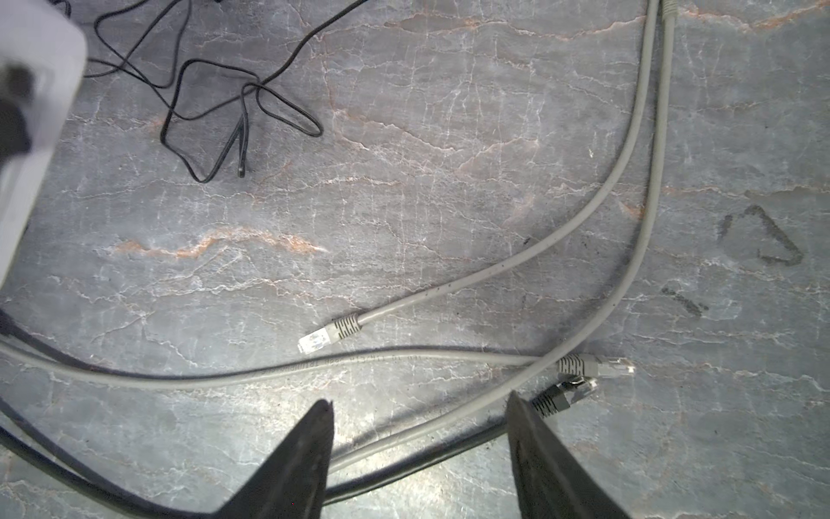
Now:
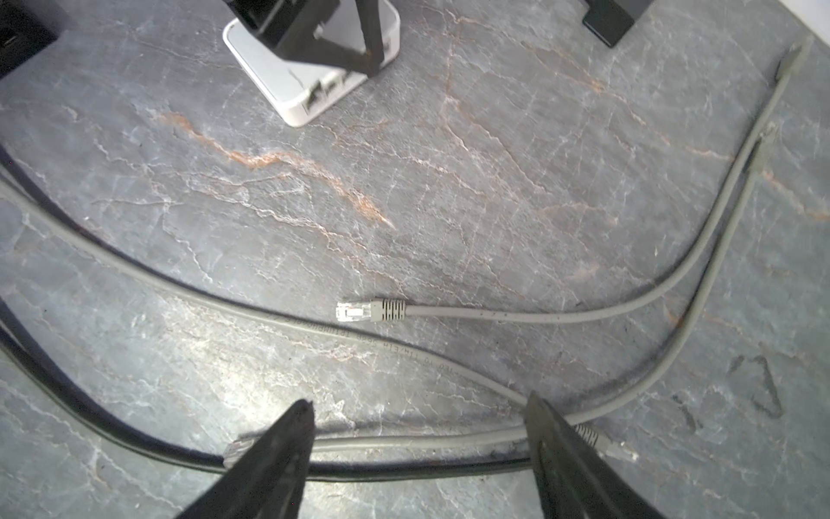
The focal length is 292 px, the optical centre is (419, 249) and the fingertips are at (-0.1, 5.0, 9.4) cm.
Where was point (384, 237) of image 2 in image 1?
[322, 263]
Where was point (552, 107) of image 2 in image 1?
[434, 67]
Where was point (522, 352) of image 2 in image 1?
[485, 312]
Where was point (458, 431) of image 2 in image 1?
[448, 410]
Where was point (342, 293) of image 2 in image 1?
[303, 328]
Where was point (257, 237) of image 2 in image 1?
[219, 312]
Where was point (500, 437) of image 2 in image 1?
[490, 399]
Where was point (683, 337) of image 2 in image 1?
[647, 227]
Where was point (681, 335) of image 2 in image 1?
[645, 224]
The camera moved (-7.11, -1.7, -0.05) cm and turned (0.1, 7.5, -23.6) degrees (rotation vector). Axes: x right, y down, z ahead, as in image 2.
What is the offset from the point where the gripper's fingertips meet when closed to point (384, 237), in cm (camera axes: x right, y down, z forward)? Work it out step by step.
In image 1: (322, 263)
Lens distortion: small
With the camera's turn undone = (322, 263) rotated by (-0.1, -7.5, 23.6) degrees = (281, 214)
Parallax in x = 281 − 384 = -103 px
Pixels from centre = 281 − 419 = -138 px
Depth = (focal length × move right − pixels from centre × move ahead) / parallax = (292 × (-7.11) − (-138) × (-0.05)) / (-103) = (-2076.12 − 6.9) / (-103) = -2083.02 / (-103) = 20.2 cm
Right of the camera = (x − centre x) × depth / focal length = (384 − 419) × 20.2 / 292 = -2.4 cm
Down from the camera = (y − centre y) × depth / focal length = (237 − 249) × 20.2 / 292 = -0.8 cm
From the fingertips = (right, down, depth) − fingertips = (-2.4, -0.8, 20.2) − (-0.1, 5.0, 9.4) = (-2.3, -5.8, 10.8) cm
Would closing now pinch that exact spot? no
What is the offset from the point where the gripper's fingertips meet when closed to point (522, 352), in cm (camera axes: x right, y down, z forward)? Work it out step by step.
In image 1: (485, 312)
Lens distortion: small
With the camera's turn undone = (485, 312) rotated by (-0.1, -7.5, 23.6) degrees = (417, 325)
Parallax in x = 417 − 522 = -105 px
Pixels from centre = 417 − 419 = -2 px
Depth = (focal length × move right − pixels from centre × move ahead) / parallax = (292 × (-7.11) − (-2) × (-0.05)) / (-105) = (-2076.12 − 0.1) / (-105) = -2076.22 / (-105) = 19.8 cm
Right of the camera ≈ 7.0 cm
Down from the camera ≈ 6.5 cm
From the fingertips = (right, down, depth) − fingertips = (7.0, 6.5, 19.8) − (-0.1, 5.0, 9.4) = (7.1, 1.5, 10.4) cm
Would closing now pinch that exact spot? no
